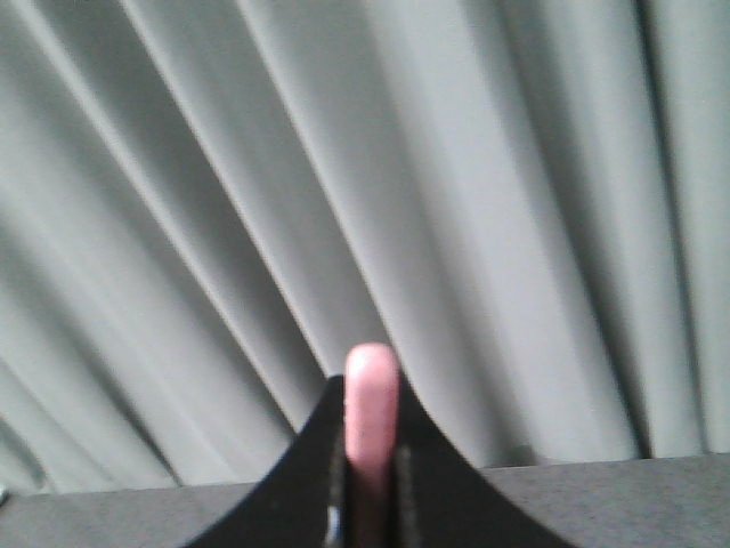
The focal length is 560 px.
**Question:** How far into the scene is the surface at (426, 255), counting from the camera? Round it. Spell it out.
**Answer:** fifty centimetres

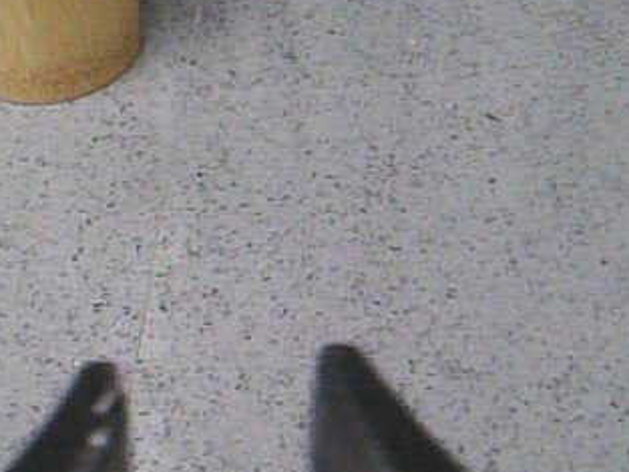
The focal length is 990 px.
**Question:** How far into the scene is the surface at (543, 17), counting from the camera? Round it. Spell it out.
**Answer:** forty-three centimetres

